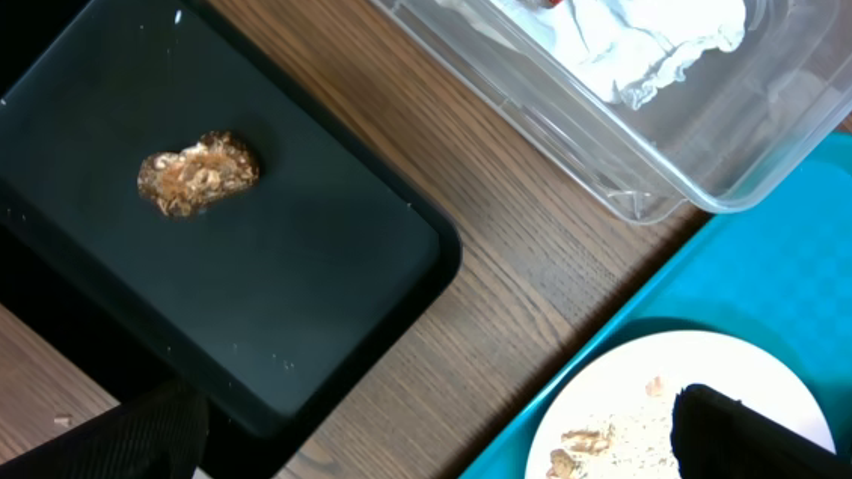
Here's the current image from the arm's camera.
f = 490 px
Query: In an unaltered print of this photo, which half, left or right, should you tell a friend to check for the part of the black tray at column 254, row 298?
Options: left | right
Result: left
Query: Is the pixel column number of the black tray at column 254, row 298 lower than that of the image's centre column?
Options: yes | no
Result: yes
